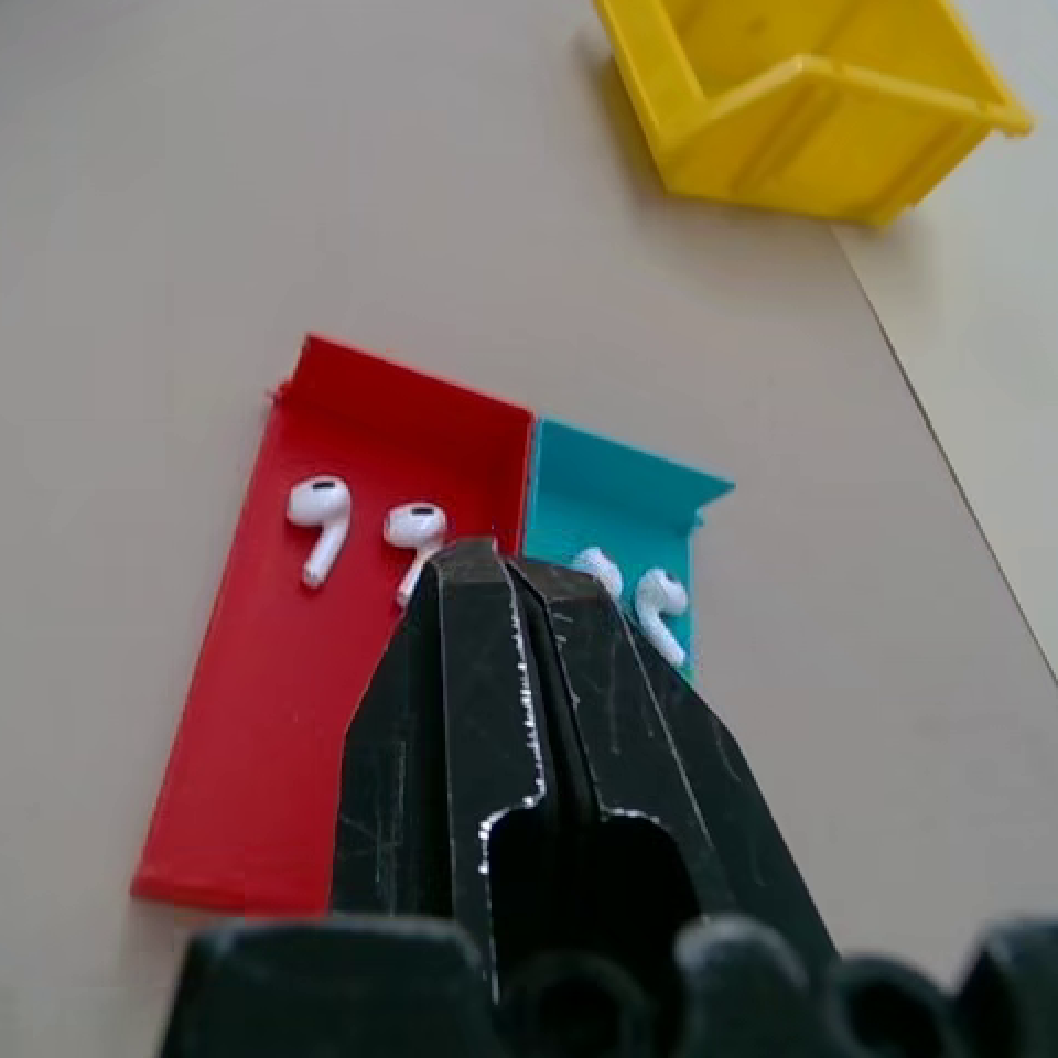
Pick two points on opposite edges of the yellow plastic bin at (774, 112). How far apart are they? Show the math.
Actual size ≈ 17.0 cm
Opposite edges: (638, 112), (1026, 112)
Size in the image = 1026 - 638 = 388 px
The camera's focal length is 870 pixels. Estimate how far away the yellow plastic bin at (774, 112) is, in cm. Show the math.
Depth = focal length × actual size / size in the image = 870 × 17.0 / 388 = 38.1 cm
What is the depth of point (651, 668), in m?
0.069
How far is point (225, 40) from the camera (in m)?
0.348
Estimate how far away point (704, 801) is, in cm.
6.0
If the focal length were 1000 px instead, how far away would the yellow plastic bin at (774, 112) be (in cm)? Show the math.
Depth = focal length × actual size / size in the image = 1000 × 17.0 / 388 = 43.8 cm
